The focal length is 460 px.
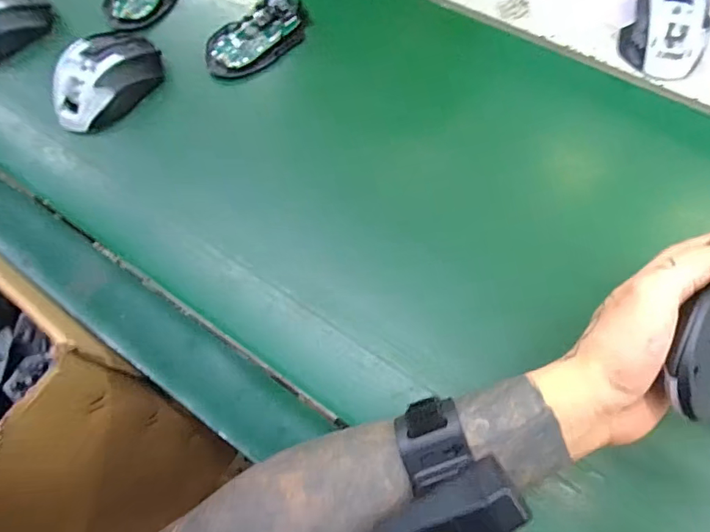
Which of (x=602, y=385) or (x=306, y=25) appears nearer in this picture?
(x=602, y=385)

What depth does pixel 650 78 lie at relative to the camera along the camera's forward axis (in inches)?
16.32

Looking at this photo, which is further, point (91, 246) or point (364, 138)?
point (364, 138)

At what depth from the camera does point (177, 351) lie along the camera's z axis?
0.36 meters

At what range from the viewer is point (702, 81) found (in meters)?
0.42

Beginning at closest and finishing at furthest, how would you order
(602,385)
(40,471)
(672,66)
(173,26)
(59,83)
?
(602,385) → (40,471) → (672,66) → (59,83) → (173,26)

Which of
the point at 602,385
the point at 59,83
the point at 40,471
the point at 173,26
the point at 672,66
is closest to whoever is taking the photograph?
the point at 602,385

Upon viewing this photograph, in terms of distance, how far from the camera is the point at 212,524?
0.23m

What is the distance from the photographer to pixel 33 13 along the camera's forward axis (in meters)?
0.54

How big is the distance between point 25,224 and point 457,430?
39.9cm

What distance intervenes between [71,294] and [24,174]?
0.15 metres

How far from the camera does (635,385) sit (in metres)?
0.22

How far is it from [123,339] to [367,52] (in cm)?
36.6

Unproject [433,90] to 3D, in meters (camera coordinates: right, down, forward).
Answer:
(0.092, -0.193, 0.525)

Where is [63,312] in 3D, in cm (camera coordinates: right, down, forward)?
(-21.6, 3.7, 37.1)

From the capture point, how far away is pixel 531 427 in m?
0.23

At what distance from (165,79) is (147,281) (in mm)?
224

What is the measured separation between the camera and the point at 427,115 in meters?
0.53

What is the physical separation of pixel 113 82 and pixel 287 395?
344mm

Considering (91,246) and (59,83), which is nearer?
(91,246)

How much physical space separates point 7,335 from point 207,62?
1.029ft

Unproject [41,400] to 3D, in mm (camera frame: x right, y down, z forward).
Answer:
(-197, 88, 310)

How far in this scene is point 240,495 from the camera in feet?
0.78
